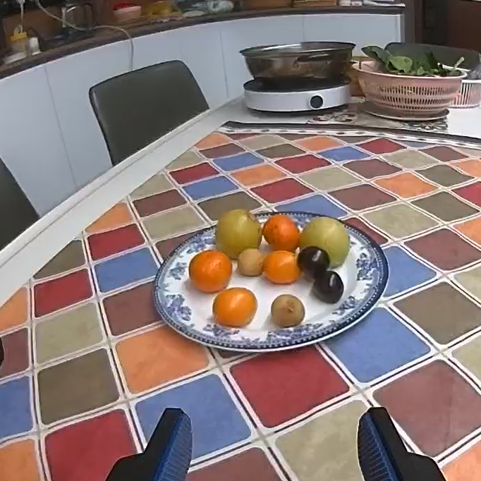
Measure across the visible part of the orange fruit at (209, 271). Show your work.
Physical size ≈ 3.9 cm
Opposite edges: (188, 271), (231, 271)
Size in pixels = 231 - 188 = 43 px
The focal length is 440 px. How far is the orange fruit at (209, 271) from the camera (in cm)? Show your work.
Distance from the camera = focal length * physical size / size in pixels = 440 * 3.9 / 43 = 39.9 cm
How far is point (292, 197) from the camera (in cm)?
55.4
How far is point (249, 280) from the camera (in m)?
0.410
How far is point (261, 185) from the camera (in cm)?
59.5
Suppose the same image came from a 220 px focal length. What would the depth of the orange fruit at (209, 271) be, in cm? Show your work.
Distance from the camera = focal length * physical size / size in pixels = 220 * 3.9 / 43 = 20.0 cm
